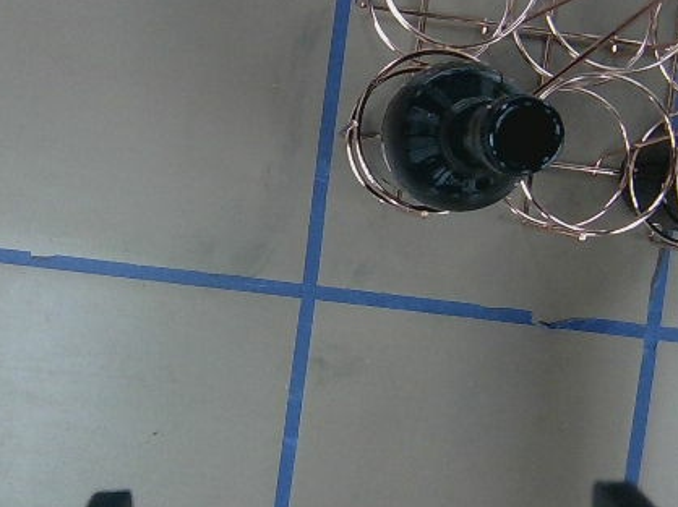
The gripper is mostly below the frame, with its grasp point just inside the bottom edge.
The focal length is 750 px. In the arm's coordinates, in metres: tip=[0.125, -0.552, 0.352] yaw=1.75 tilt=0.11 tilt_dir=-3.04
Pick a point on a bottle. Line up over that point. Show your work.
Bottle: pixel (463, 135)
Spot straight below the gripper: (318, 319)
Gap right in the picture ≈ 0.056 m
Gap up in the picture ≈ 0.098 m
Picture right, in the arm's axes = (cos(yaw), sin(yaw)) = (cos(1.75), sin(1.75)) = (-0.178, 0.984)
Picture up, in the arm's axes = (-sin(yaw), cos(yaw)) = (-0.984, -0.178)
Move = gap right × picture right + gap up × picture up = 0.056 × (-0.178, 0.984) + 0.098 × (-0.984, -0.178) = (-0.106, 0.038) m
Goal = tip + move = (0.125, -0.552) + (-0.106, 0.038) = (0.019, -0.514) m
Length of the move = √((-0.106)² + 0.038²) = 0.113 m
Lined up before moving (within 0.02 m)? 0.113 ≥ 0.02, so no
